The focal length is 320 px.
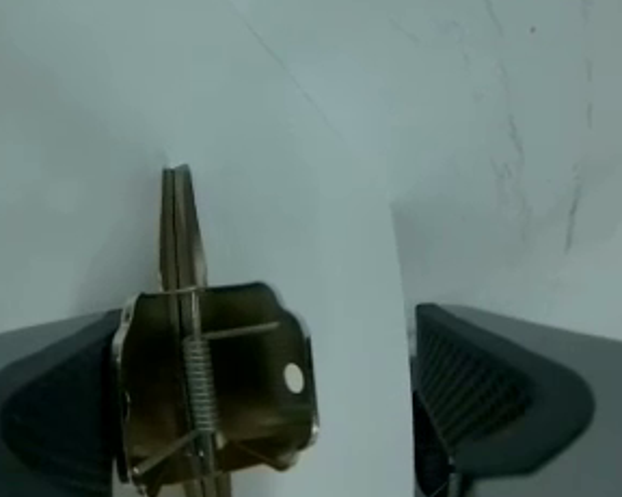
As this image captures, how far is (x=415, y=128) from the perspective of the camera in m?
0.371

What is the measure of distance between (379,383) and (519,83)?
0.371 meters

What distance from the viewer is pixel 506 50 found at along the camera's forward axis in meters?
0.265

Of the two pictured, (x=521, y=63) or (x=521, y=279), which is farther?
(x=521, y=279)

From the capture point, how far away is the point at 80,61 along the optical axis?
0.399 ft

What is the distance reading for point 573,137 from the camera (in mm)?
376

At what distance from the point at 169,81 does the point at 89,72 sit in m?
0.055

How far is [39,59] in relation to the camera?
0.103 meters

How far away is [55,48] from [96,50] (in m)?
0.024

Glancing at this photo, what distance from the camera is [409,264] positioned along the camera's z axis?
2.479ft

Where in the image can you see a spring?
(206, 381)

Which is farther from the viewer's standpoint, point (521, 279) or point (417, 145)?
point (521, 279)

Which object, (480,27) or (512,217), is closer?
(480,27)

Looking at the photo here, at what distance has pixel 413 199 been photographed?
514 mm

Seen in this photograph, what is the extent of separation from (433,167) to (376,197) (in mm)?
90

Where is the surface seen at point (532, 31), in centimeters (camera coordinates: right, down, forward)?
(22.8, -19.6, 24.3)

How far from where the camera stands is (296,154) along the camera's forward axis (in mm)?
293

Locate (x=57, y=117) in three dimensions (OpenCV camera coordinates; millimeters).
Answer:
(-116, -53, 115)
